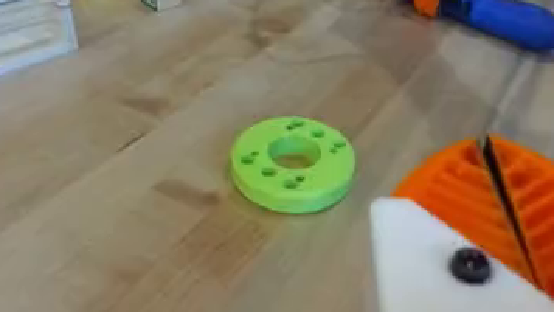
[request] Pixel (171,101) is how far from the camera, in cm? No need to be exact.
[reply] 48
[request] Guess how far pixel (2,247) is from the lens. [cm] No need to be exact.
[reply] 36
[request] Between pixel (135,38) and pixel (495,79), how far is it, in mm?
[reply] 351
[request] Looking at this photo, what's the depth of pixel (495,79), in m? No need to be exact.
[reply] 0.53
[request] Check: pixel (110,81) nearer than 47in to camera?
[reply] yes
